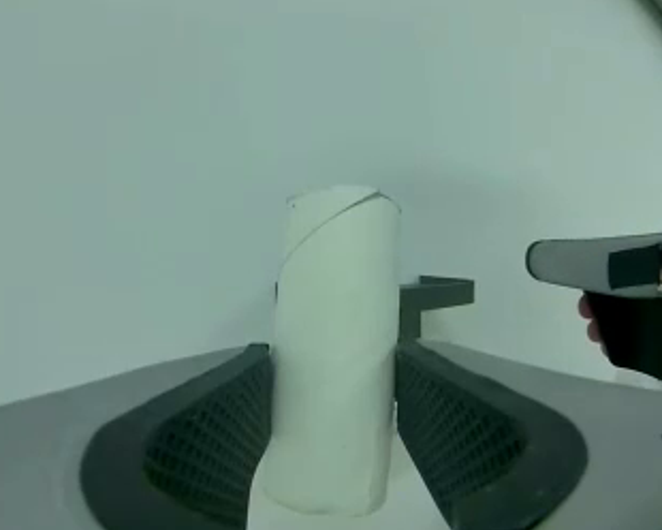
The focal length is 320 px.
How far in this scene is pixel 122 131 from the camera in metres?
0.27

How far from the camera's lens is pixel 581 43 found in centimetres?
65.7

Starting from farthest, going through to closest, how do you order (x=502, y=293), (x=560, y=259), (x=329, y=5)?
(x=502, y=293), (x=329, y=5), (x=560, y=259)

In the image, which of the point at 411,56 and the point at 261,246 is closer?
the point at 261,246

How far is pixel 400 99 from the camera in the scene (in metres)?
0.40

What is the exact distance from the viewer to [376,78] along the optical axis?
1.270 ft

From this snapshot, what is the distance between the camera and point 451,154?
436mm

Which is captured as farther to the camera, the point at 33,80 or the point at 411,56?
the point at 411,56

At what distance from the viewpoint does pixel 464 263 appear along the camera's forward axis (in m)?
0.44

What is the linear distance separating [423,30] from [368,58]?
0.468 feet

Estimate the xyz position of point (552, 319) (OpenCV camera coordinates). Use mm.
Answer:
(387, 112, 526)

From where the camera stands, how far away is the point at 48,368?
25.7 centimetres

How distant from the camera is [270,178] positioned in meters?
0.34

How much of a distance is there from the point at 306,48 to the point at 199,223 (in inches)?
10.16

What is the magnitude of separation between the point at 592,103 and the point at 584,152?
197 mm

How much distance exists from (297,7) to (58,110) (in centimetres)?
32.5

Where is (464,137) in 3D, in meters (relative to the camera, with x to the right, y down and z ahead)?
(0.208, -0.187, 0.448)

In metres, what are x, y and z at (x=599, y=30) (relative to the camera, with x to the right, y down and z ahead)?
(0.946, -0.733, 0.732)

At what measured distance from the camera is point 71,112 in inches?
9.88

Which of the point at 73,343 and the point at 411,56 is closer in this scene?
the point at 73,343

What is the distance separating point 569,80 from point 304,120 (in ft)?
2.36

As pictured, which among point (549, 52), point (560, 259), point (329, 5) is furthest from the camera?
point (549, 52)

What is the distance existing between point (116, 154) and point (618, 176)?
3.493 feet
